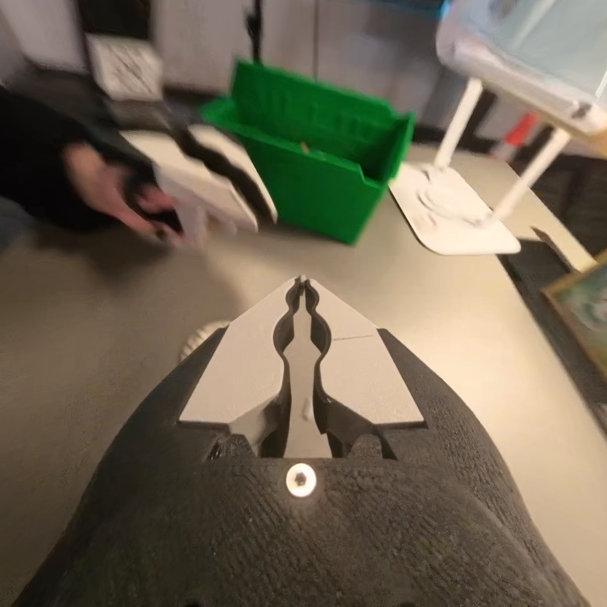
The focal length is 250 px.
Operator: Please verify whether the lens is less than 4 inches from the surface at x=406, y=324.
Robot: no
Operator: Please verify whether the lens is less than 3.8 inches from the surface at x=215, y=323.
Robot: no
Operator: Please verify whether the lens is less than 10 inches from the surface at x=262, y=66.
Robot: no
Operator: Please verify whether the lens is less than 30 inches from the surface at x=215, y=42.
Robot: no
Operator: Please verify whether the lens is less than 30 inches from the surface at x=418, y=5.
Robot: no
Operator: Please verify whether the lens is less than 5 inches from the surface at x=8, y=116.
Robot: no
